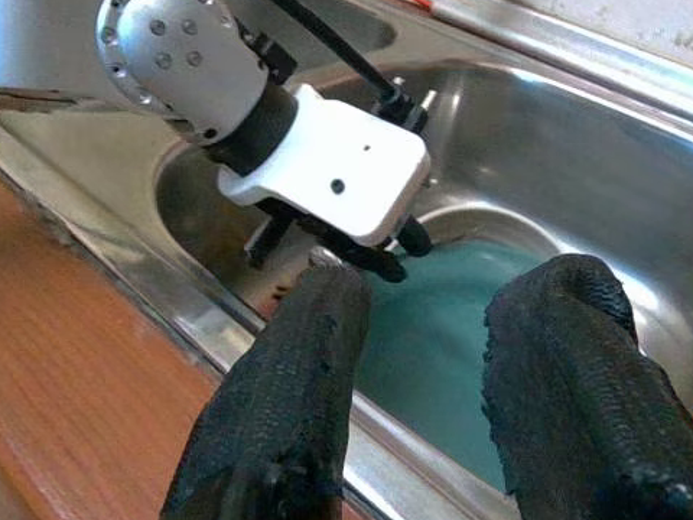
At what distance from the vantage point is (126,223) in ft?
0.95

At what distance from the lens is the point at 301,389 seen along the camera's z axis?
0.07 m

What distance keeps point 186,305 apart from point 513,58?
405mm

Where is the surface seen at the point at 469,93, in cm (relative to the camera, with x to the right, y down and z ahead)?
(11.2, -15.1, 51.7)

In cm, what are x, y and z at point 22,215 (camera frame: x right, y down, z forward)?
(-16.0, -2.2, 29.6)

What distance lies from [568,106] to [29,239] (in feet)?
1.36

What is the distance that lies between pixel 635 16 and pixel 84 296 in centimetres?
50.8

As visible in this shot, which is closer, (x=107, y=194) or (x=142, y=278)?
(x=142, y=278)

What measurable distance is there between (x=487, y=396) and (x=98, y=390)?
0.525 ft

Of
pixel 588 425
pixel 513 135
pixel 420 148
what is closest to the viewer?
pixel 588 425

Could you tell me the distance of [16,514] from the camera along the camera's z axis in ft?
0.62

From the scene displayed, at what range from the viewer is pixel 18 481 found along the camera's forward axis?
0.19 meters

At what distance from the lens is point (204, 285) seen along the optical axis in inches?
10.39

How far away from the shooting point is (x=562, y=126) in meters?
0.49

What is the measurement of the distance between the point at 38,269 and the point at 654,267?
0.45 metres

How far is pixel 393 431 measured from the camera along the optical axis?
20.9cm

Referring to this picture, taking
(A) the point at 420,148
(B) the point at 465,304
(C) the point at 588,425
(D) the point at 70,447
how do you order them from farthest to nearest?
(B) the point at 465,304 → (A) the point at 420,148 → (D) the point at 70,447 → (C) the point at 588,425

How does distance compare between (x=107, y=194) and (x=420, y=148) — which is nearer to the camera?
(x=420, y=148)

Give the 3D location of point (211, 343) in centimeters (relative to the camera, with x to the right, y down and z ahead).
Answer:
(-5.3, 3.3, 23.6)

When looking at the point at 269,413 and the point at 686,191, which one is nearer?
the point at 269,413

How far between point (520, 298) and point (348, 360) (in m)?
0.03

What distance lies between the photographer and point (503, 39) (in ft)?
1.81

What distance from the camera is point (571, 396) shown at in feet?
0.22
